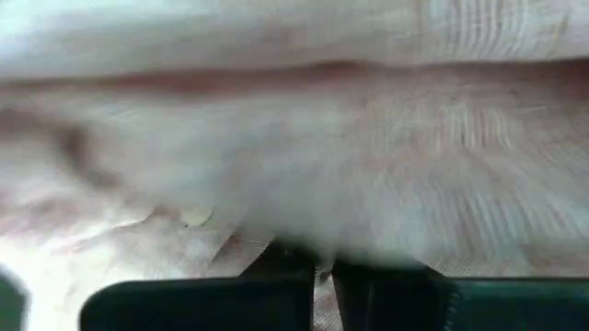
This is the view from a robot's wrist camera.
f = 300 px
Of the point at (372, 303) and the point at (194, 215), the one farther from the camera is the point at (194, 215).
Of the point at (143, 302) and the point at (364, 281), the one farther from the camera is the point at (364, 281).
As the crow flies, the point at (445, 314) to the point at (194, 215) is 0.101 meters.
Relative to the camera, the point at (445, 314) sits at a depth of 0.037 meters.
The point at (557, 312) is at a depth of 0.037 meters.
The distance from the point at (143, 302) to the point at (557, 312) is 0.050 meters.
